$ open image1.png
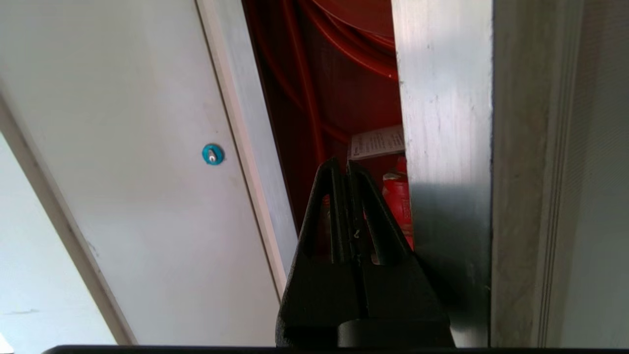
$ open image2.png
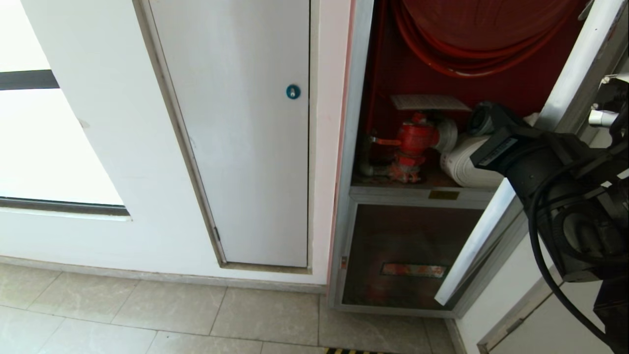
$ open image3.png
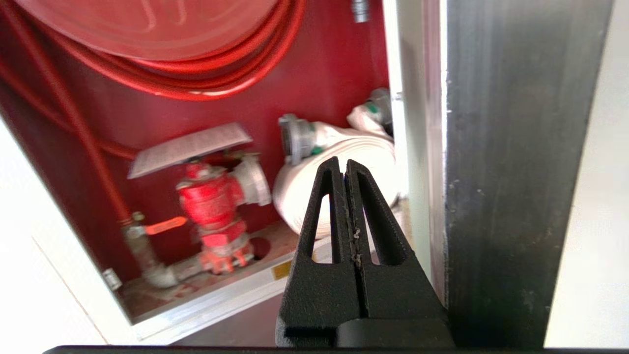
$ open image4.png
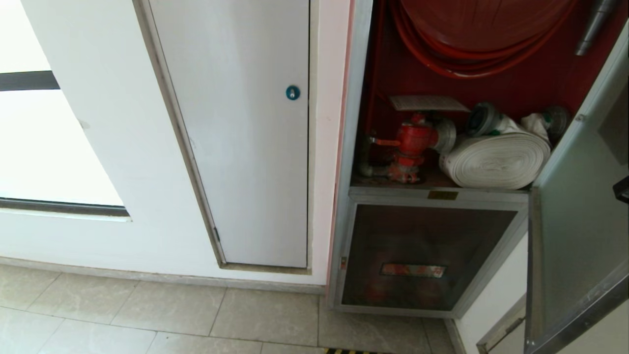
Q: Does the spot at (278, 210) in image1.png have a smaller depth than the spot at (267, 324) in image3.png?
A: yes
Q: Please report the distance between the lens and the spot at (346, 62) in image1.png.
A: approx. 584 millimeters
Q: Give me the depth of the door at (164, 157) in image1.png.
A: approx. 755 millimeters
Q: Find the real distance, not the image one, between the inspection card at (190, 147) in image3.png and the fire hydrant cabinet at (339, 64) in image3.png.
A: approx. 375 millimeters
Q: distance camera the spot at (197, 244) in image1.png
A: approx. 839 millimeters
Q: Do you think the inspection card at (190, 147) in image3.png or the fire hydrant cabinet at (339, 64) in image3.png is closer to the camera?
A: the inspection card
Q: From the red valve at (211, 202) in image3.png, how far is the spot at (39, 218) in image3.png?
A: approx. 248 millimeters
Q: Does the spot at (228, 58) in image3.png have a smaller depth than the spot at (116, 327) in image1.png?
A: yes
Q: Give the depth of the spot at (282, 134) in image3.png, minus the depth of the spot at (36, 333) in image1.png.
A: -284 millimeters
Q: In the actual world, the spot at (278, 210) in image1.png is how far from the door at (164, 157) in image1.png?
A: approx. 394 millimeters
